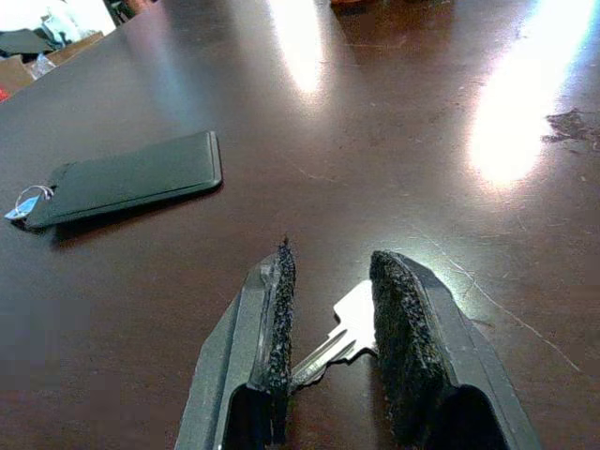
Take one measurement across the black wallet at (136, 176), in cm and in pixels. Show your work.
True span ~ 13.5 cm
Edge pixels: (14, 206), (219, 157)
Span in the image = sqrt((219 - 14)**2 + (206 - 157)**2) = 211 px
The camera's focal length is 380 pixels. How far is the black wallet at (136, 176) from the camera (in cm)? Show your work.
Depth = focal length * true span / span in the image = 380 * 13.5 / 211 = 24.3 cm
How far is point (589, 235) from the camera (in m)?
0.140
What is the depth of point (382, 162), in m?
0.197
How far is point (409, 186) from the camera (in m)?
0.181
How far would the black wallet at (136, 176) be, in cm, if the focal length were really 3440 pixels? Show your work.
Depth = focal length * true span / span in the image = 3440 * 13.5 / 211 = 220.1 cm
